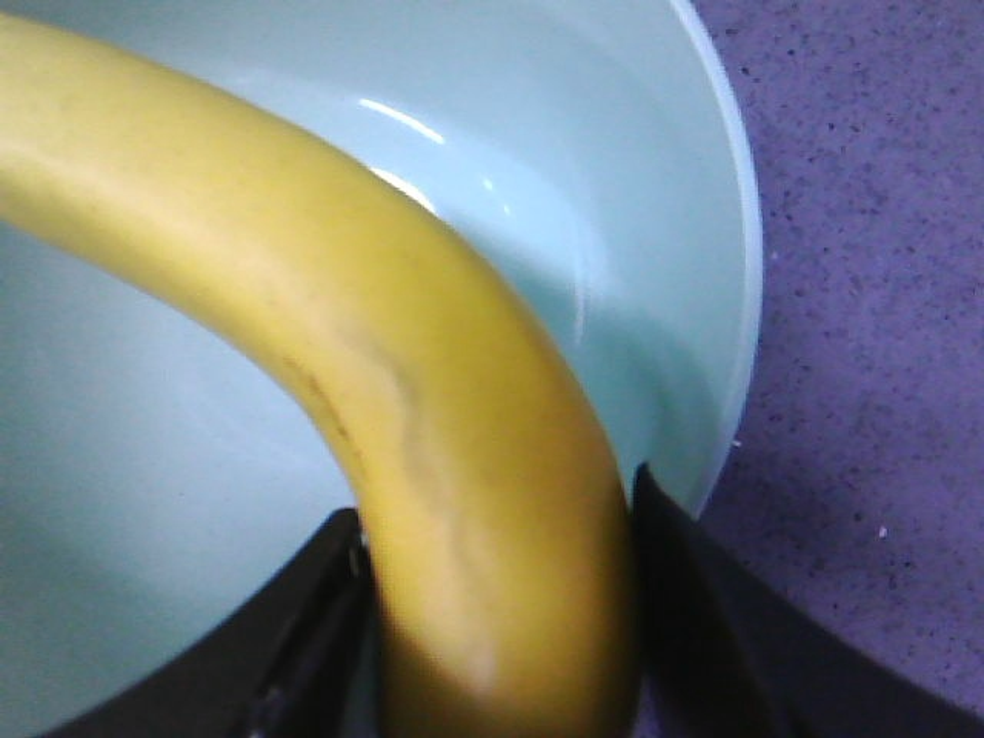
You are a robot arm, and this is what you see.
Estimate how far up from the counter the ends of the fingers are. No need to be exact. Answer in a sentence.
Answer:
The tips are 118 mm up.
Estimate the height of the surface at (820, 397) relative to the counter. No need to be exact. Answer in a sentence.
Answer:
Its height is 0 mm.
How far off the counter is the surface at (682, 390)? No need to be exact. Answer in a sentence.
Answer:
Its height is 84 mm.
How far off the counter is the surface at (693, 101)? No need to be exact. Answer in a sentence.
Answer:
Its height is 94 mm.
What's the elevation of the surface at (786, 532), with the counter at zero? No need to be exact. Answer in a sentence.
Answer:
It's 0 mm up.
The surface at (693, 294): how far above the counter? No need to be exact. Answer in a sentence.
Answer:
It's 86 mm up.
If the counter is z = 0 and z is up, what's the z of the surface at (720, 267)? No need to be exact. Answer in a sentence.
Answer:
Its height is 93 mm.
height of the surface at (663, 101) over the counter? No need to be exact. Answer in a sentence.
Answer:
It's 87 mm up.
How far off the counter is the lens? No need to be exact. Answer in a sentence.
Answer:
The camera is at 238 mm.
